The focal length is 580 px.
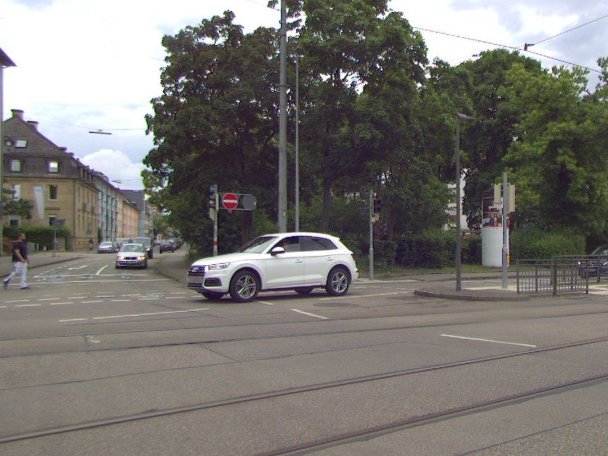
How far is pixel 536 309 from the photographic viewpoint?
1142 centimetres

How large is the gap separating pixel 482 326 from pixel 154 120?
21090 mm

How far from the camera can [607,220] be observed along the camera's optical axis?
35.1 meters

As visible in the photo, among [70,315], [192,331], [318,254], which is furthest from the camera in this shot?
[318,254]

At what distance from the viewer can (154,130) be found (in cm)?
2673

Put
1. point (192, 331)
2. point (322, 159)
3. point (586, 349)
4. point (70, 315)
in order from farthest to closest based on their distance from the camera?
point (322, 159) > point (70, 315) > point (192, 331) > point (586, 349)

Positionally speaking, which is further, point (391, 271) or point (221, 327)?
point (391, 271)

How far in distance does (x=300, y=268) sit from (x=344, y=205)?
73.7 ft

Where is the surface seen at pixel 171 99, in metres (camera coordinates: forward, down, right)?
(29.97, -6.27, -6.63)

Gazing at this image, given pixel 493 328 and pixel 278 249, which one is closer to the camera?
pixel 493 328

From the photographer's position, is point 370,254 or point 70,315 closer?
point 70,315

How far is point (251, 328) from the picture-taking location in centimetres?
929

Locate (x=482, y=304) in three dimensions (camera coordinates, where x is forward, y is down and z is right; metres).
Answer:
(12.33, 1.62, 3.92)

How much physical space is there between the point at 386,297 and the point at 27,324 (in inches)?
293

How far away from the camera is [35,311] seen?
38.9 ft

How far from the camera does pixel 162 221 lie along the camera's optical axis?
136 feet

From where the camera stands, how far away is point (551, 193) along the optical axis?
34.1 m

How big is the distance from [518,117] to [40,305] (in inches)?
1305

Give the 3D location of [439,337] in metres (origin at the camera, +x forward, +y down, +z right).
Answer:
(8.37, 1.56, 2.02)

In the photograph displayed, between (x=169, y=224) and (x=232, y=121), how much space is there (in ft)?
46.0

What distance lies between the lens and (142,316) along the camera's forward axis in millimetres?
10832

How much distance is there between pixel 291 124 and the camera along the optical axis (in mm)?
27955

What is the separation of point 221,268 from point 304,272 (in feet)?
7.12
